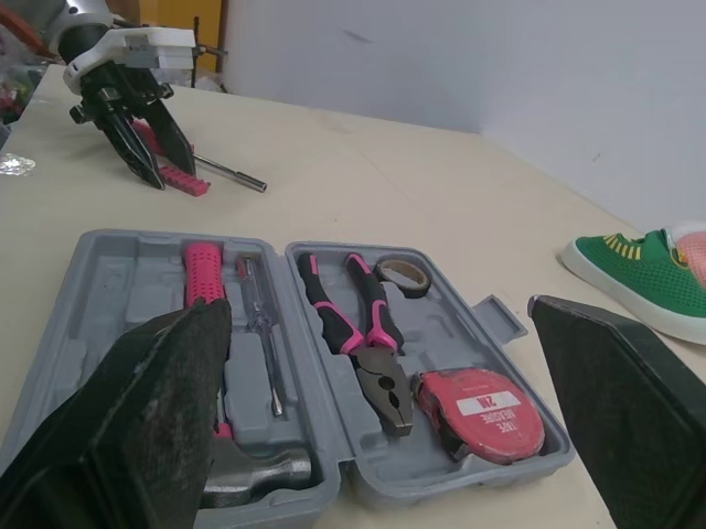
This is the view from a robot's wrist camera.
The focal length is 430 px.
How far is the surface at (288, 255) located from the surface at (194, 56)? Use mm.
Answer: 162 millimetres.
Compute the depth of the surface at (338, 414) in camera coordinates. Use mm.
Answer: 198 millimetres.
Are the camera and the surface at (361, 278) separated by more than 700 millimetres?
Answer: No.
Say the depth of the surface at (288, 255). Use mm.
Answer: 302 millimetres.
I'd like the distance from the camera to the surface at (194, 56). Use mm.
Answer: 313 millimetres.
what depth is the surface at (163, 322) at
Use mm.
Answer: 78 millimetres.
